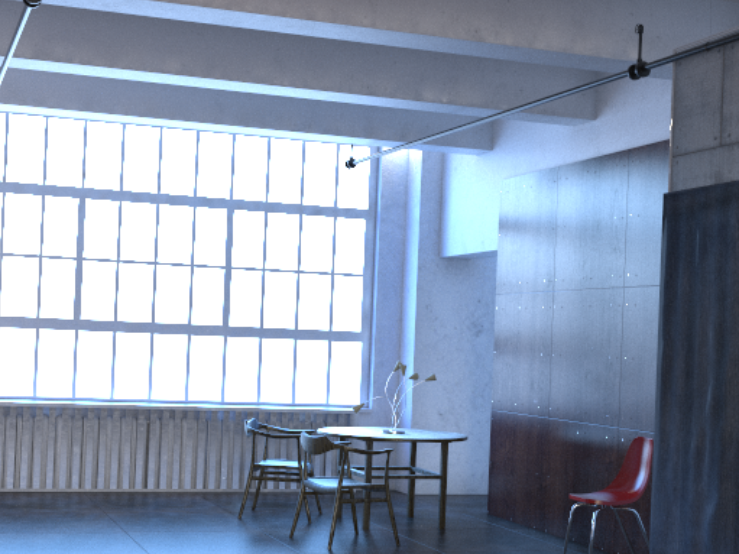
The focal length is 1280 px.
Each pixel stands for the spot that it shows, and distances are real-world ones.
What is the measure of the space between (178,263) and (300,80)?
12.7ft

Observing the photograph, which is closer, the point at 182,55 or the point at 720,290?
the point at 720,290

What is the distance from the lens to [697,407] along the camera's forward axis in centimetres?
716

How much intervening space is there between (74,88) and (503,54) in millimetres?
4383

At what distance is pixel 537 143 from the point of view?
11.6m

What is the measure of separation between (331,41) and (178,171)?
3.75 m

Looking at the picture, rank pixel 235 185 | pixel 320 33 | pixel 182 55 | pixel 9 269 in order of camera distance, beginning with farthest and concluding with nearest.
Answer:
pixel 235 185 → pixel 9 269 → pixel 182 55 → pixel 320 33

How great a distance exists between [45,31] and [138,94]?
2.21 metres

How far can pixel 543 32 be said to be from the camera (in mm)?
8236

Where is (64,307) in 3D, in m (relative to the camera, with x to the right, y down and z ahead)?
(-3.04, 0.30, 12.69)

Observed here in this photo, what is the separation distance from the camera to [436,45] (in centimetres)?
823

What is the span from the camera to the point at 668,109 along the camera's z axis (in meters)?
9.61

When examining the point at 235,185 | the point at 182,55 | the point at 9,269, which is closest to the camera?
the point at 182,55

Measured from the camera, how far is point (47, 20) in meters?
9.13

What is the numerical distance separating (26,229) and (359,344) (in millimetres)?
3674

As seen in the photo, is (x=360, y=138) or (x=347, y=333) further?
(x=347, y=333)

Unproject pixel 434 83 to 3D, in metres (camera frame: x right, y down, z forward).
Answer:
(0.51, -1.52, 10.14)

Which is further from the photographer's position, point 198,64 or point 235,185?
point 235,185

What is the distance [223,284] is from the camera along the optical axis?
1326cm

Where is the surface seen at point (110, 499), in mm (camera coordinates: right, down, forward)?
(-2417, 2080, 11844)

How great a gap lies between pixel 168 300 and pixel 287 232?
4.78ft

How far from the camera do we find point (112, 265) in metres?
12.9

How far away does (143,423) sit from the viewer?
41.3 ft
